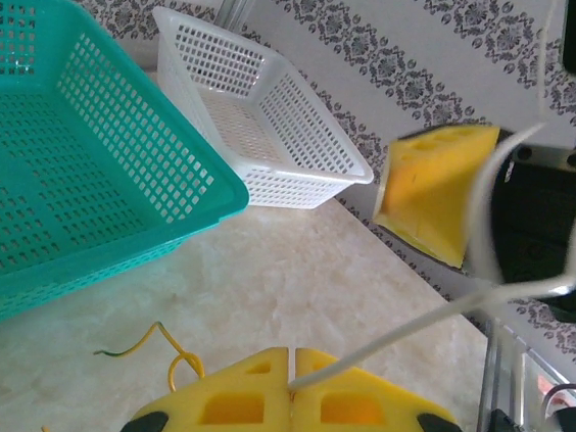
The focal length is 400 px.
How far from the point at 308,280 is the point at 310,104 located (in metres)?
0.313

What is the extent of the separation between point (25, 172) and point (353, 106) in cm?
51.8

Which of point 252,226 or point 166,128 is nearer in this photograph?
point 166,128

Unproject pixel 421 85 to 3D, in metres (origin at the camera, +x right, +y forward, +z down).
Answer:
(0.216, 0.652, -0.212)

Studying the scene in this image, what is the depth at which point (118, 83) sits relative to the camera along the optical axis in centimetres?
44.6

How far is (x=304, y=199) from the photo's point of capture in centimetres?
57.3

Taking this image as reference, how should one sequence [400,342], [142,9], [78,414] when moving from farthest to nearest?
[142,9]
[400,342]
[78,414]

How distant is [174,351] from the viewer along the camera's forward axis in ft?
1.162

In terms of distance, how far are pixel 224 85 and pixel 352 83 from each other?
0.749 ft

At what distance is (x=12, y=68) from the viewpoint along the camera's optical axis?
459mm

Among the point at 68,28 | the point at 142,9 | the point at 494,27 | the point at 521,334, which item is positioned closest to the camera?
the point at 68,28

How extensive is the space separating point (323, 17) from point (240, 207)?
474 millimetres

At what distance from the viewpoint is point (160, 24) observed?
569 millimetres

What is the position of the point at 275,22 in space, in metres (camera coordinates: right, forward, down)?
(-0.023, 0.738, -0.353)

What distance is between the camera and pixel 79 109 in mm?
477

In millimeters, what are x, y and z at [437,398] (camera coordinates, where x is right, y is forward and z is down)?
(185, 488, 226)

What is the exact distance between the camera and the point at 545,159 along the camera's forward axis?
0.543ft

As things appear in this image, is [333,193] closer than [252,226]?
No

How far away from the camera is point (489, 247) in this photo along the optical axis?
17.2 cm

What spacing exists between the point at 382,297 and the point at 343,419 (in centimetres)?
52.3

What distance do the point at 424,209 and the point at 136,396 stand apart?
0.281 metres

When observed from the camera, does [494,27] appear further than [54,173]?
Yes

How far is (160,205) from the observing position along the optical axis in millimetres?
435
